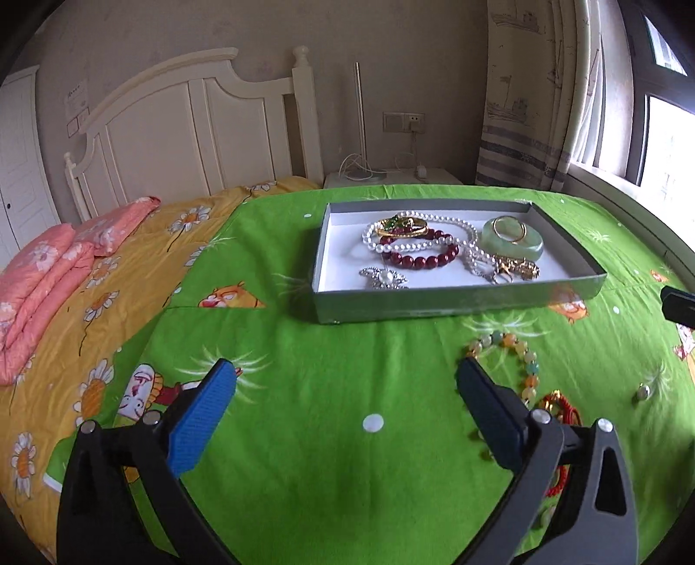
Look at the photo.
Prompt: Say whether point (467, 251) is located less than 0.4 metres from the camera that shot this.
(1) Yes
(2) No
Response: 1

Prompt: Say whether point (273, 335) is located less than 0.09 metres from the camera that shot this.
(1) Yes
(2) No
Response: 2

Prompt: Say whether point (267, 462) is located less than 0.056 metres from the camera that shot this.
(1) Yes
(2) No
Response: 2

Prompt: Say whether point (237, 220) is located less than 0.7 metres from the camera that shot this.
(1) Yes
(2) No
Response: 1

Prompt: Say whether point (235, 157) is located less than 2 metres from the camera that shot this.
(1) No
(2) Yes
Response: 2

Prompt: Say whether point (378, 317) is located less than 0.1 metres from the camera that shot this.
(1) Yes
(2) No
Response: 2

